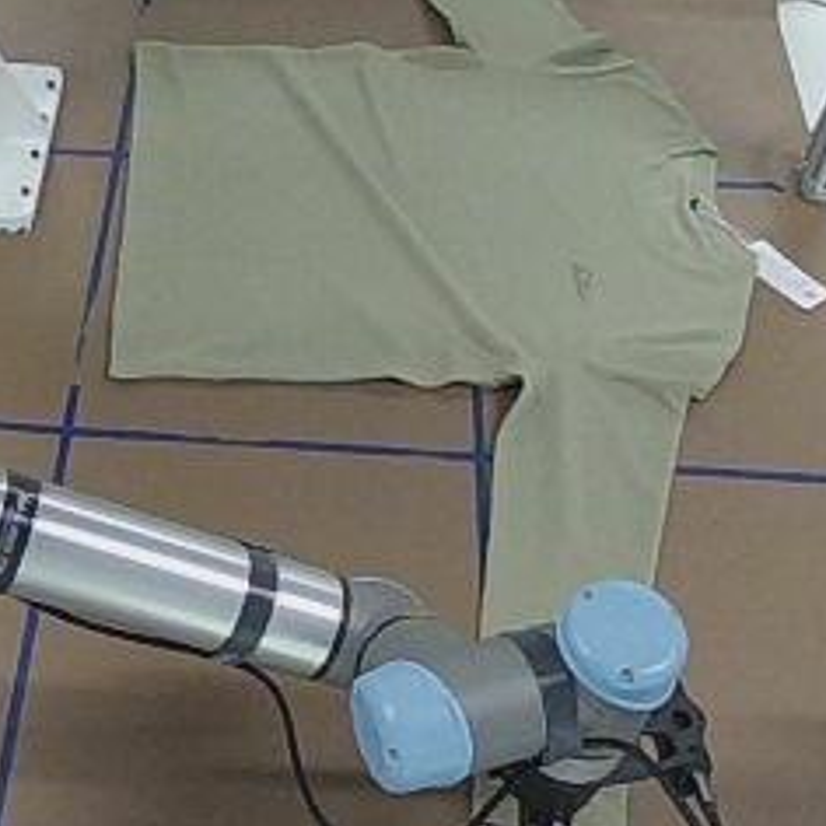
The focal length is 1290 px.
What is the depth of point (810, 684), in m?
1.097
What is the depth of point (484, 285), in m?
1.360
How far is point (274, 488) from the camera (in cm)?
121.7
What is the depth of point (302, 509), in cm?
119.9
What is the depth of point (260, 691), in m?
1.091
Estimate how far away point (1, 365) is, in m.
1.300
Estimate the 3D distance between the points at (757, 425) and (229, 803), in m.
0.642
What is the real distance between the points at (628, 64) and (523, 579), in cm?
75.3
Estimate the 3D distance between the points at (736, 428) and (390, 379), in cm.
34.0
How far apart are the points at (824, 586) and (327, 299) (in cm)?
55.0
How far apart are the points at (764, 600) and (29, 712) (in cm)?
65.2
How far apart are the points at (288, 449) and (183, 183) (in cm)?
38.6
